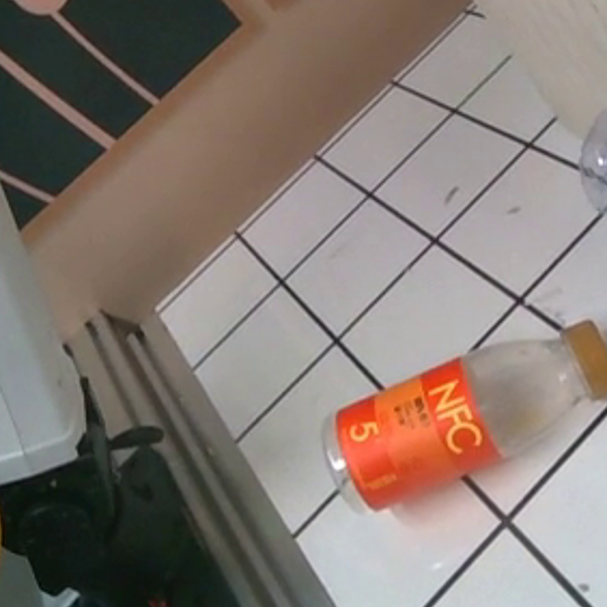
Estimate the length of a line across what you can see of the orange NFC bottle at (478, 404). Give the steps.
Actual size ≈ 5.5 cm
Opposite edges: (458, 358), (502, 459)
Apparent size = √((502 - 458)² + (459 - 358)²) = 110 px
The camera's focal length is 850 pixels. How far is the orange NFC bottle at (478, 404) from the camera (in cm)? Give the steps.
Distance = focal length × actual size / apparent size = 850 × 5.5 / 110 = 42.5 cm
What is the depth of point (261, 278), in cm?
69.9
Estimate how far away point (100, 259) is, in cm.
78.9
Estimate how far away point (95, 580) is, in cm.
47.9
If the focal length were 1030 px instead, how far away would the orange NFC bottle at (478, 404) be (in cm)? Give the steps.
Distance = focal length × actual size / apparent size = 1030 × 5.5 / 110 = 51.5 cm
